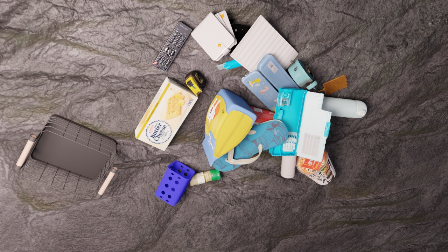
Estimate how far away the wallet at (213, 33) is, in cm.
91.4
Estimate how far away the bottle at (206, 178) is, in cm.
113.5
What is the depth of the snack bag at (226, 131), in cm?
100.7
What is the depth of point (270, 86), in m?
1.022
